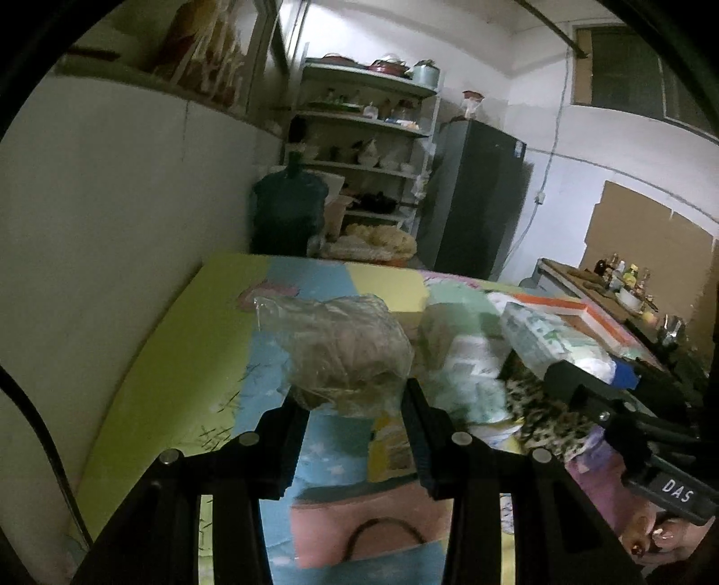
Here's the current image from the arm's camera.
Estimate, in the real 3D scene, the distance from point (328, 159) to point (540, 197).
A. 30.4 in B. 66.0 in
B.

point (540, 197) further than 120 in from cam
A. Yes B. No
B.

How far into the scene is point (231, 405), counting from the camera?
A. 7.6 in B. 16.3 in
A.

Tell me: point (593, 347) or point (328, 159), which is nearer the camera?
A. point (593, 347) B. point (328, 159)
A.

